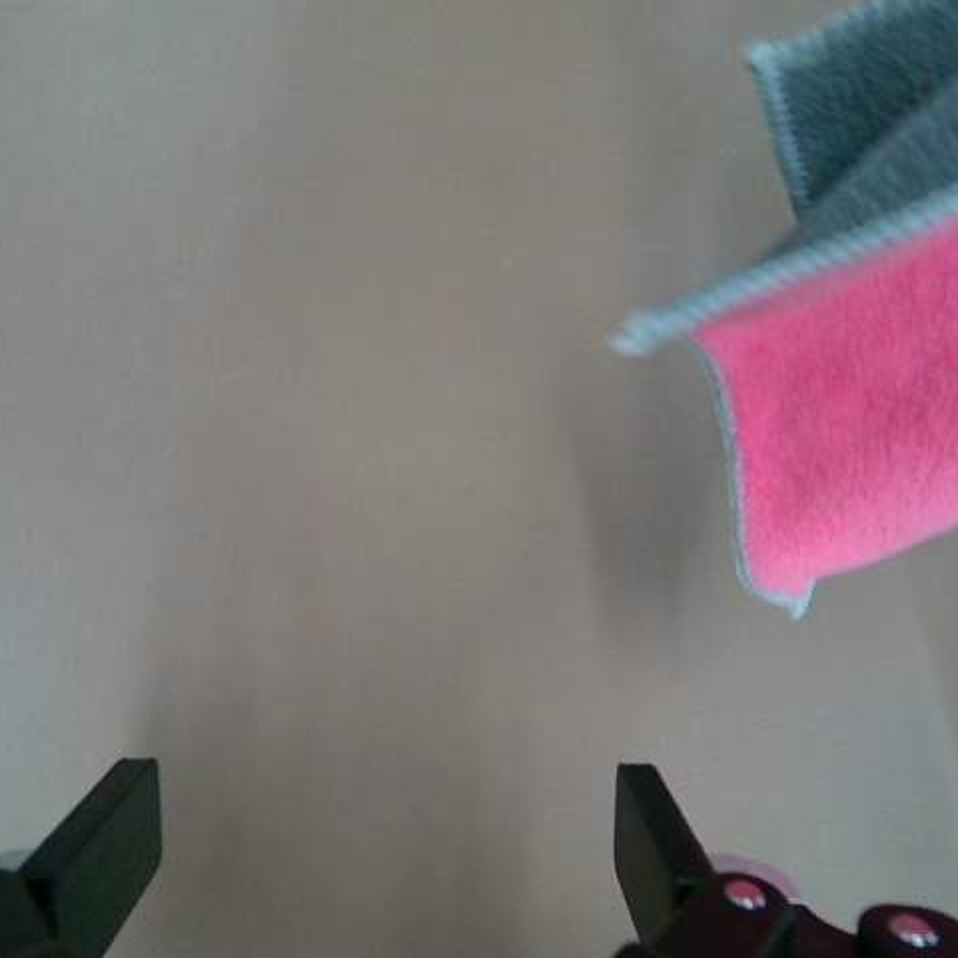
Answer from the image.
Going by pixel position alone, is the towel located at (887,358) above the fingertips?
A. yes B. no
A
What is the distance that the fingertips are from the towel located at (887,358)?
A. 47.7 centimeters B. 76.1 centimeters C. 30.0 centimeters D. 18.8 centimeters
D
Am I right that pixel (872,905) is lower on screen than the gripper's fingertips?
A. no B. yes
B
